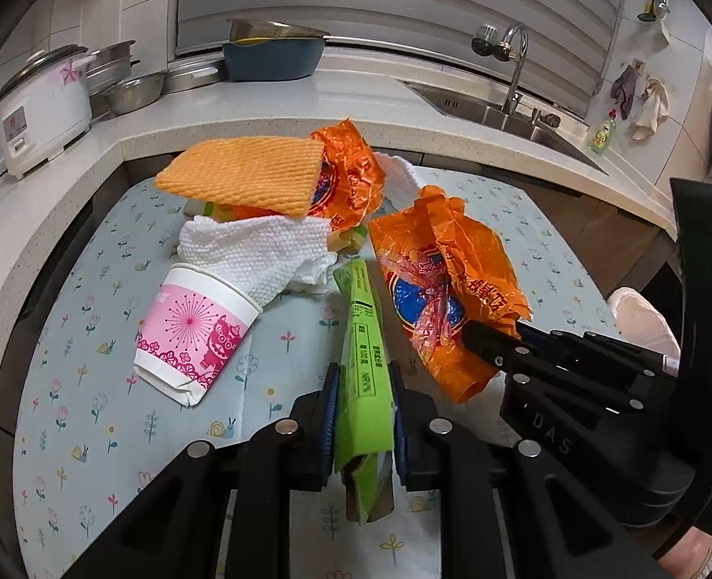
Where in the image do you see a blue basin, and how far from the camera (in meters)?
(271, 56), 0.485 meters

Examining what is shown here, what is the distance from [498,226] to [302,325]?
0.285 meters

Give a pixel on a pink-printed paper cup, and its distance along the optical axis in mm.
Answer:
(195, 337), 171 mm

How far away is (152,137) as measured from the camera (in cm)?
32.2

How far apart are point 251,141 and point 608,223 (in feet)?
2.871

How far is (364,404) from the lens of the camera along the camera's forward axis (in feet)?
0.284

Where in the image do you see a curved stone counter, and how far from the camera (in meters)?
[266, 123], 0.351 meters

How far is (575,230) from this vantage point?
595 mm

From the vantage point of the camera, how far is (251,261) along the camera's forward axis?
0.208m

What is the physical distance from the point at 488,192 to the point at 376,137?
0.196 m

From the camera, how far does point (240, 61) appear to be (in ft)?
1.619

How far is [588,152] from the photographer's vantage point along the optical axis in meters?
0.717

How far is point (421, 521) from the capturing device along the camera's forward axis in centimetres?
13.5

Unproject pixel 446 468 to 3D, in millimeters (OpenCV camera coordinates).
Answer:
(23, 45, 62)

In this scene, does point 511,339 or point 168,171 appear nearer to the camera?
point 511,339

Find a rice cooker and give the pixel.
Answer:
(43,118)

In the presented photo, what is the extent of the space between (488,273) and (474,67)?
1050 mm

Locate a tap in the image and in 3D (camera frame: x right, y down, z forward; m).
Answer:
[514, 83], at (0.505, -0.668, 0.667)

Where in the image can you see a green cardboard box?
(362,318)

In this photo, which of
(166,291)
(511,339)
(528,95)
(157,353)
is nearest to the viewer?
(511,339)

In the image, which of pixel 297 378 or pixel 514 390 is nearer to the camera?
pixel 514 390

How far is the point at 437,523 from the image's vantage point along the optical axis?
0.134m

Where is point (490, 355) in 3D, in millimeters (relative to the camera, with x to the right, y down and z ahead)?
(69, 34, 136)
